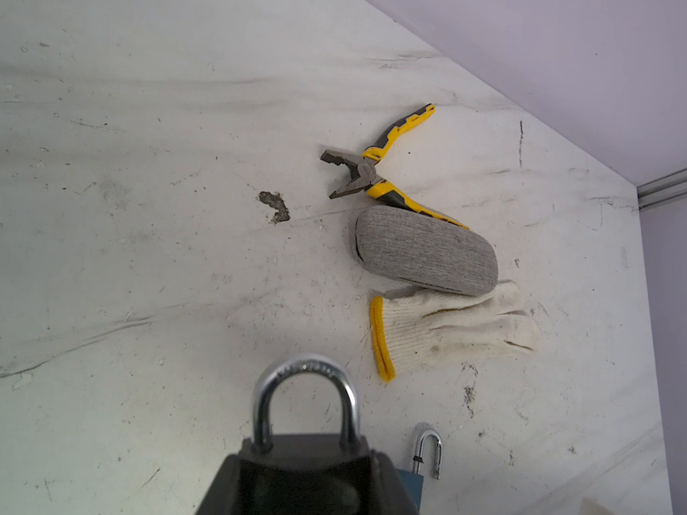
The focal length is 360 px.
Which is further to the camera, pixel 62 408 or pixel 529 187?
pixel 529 187

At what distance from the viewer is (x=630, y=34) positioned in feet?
1.507

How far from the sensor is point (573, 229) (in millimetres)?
526

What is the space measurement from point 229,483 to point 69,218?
231 mm

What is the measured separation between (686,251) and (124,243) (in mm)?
772

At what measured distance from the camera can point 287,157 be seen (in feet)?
1.068

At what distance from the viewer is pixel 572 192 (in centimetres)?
54.9

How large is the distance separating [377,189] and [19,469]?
1.054 ft

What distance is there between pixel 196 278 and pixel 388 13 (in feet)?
1.237

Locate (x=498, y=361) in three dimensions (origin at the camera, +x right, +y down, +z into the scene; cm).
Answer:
(16.1, 10.3, 39.4)

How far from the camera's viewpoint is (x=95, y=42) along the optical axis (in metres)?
0.265

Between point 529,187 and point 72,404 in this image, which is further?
point 529,187

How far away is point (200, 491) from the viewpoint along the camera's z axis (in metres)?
0.226

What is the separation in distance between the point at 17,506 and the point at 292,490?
21.3 centimetres

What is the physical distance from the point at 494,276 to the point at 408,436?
0.168m

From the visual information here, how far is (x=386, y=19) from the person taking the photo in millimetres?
441

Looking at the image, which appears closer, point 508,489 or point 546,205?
point 508,489

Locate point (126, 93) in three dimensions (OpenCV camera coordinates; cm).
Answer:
(-16.8, -11.8, 26.7)

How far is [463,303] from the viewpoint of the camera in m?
0.365

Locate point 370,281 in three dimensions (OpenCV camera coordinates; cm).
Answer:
(2.3, 2.1, 33.7)

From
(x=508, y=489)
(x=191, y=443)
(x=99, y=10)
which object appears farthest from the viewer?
(x=508, y=489)

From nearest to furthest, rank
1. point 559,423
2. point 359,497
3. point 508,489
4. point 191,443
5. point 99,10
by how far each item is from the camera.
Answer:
point 359,497 → point 191,443 → point 99,10 → point 508,489 → point 559,423

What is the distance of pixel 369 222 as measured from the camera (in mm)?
315
